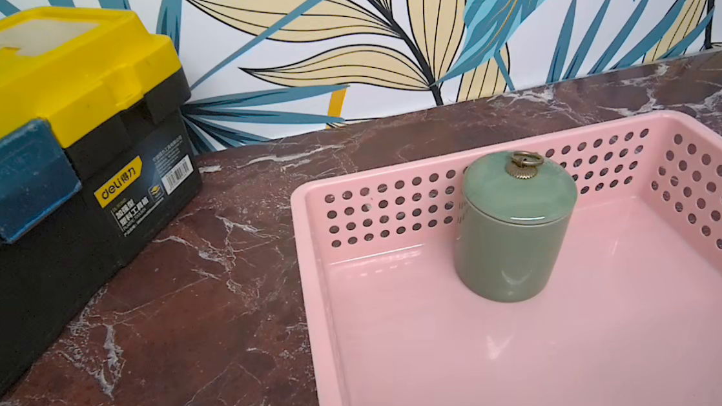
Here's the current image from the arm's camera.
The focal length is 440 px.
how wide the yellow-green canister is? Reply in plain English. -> Around 0.075 meters, I'd say.
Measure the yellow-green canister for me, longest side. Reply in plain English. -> That's around 0.109 meters.
